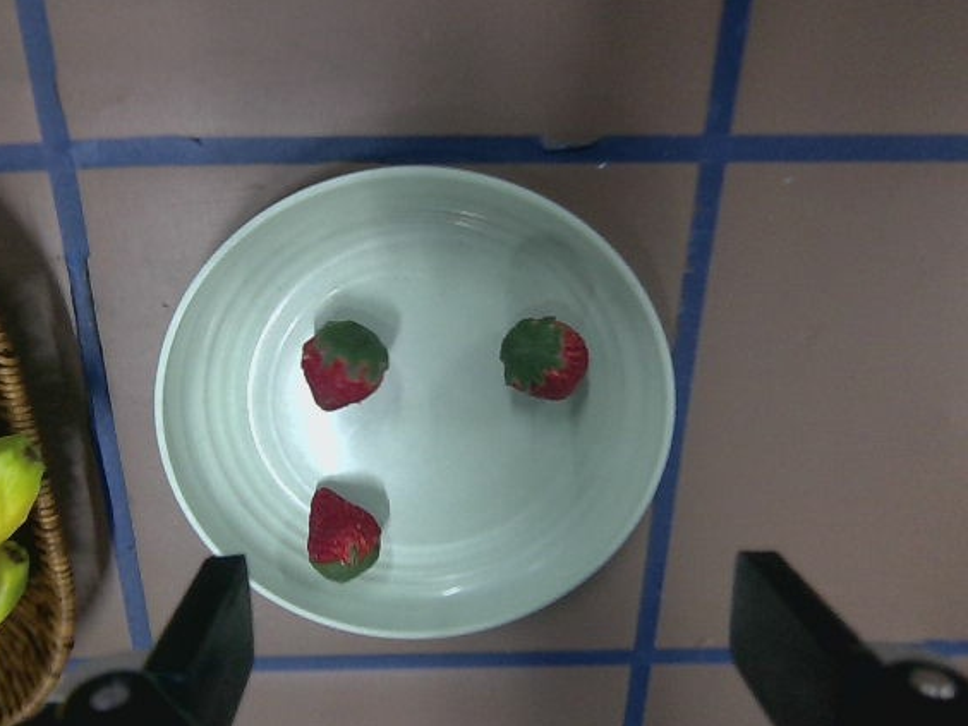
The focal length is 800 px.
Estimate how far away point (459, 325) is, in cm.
31.4
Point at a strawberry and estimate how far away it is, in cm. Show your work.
Position in the image: (543, 354)
Edges: (504, 338), (582, 377)
Size in pixels = √((582 − 504)² + (377 − 338)²) = 87 px
Real size ≈ 3.2 cm
Depth = focal length × real size / size in pixels = 800 × 3.2 / 87 = 29.4 cm
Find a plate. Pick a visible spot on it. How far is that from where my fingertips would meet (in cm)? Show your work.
Where the fingertips would meet: pixel (490, 567), depth ≈ 15.9 cm
Plate: pixel (505, 495), depth ≈ 34.2 cm
Ahead = object depth − fingertip depth = 34.2 − 15.9 = 18.3 cm
Right of the fingertips ≈ 2.0 cm
Down from the fingertips ≈ 1.4 cm
Distance = √(ahead² + right² + down²) = √(18.3² + 2.0² + 1.4²) = 18.5 cm
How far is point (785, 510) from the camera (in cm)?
35.6
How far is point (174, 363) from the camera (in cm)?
30.1
